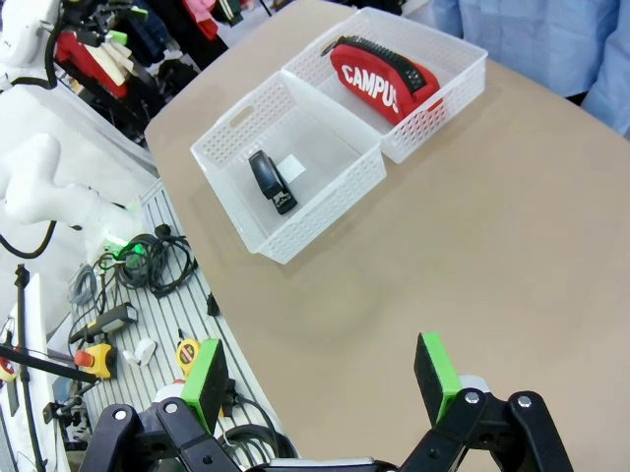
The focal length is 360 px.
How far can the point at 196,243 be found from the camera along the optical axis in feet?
1.97

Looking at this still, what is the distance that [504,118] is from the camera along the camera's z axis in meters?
0.44

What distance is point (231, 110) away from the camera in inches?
23.38

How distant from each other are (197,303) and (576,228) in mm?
690

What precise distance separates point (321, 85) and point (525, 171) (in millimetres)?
403

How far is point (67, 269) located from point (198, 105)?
1.73 meters

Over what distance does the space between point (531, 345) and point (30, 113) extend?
2075mm

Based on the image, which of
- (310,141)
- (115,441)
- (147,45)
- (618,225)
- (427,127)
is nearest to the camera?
(115,441)

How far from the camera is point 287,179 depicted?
56.3 centimetres

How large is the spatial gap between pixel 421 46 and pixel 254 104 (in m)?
0.31

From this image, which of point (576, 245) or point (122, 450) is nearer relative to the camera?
point (122, 450)

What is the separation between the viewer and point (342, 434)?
36.9cm

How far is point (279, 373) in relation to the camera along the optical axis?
1.425 ft

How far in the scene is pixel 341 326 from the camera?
426 millimetres

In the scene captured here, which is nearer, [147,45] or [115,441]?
[115,441]

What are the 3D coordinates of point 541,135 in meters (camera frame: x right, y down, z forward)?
(0.311, -0.148, 0.407)

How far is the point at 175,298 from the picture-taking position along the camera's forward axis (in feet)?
2.49

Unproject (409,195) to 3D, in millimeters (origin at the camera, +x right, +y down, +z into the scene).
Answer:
(125, -63, 460)

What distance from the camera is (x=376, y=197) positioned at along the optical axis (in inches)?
18.95

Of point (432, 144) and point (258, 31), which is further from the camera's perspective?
point (258, 31)

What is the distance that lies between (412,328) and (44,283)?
7.518 ft

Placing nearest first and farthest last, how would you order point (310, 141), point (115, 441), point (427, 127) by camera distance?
point (115, 441) → point (427, 127) → point (310, 141)

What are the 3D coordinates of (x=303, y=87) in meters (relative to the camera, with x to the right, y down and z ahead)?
(-0.018, -0.248, 0.534)
